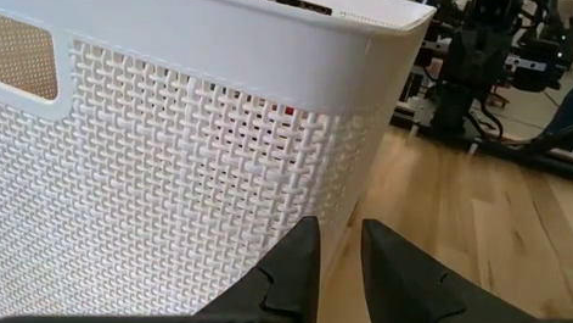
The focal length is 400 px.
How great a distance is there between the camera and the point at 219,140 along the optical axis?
12.8 cm

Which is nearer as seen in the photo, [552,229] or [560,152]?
[552,229]

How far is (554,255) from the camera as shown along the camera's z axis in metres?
0.411

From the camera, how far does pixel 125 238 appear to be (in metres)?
0.163

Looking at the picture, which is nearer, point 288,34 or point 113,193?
point 288,34

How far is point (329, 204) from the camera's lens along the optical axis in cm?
13.3

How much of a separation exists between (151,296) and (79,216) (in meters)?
0.046

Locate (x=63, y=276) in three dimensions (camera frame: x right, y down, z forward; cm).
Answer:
(-10.5, 5.4, 19.0)

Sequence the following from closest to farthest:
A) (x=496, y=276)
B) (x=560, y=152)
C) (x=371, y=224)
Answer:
(x=371, y=224) < (x=496, y=276) < (x=560, y=152)

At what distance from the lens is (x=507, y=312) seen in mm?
58

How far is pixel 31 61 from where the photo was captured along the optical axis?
0.329 metres

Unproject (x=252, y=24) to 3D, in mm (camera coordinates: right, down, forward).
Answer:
(-9, -36, 105)

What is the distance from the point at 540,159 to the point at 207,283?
0.724 meters

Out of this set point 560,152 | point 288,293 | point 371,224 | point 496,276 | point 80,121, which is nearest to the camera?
point 288,293

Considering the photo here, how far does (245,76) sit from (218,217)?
5.5 centimetres

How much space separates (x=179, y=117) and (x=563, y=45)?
55.5 cm

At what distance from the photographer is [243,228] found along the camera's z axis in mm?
142

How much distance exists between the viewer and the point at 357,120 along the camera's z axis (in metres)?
0.119

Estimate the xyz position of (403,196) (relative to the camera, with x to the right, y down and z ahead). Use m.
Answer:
(0.141, 0.042, 0.465)

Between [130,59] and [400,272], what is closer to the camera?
[400,272]

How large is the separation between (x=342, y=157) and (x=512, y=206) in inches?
18.42

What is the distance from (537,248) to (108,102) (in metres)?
0.455

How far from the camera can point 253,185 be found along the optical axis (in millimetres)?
132
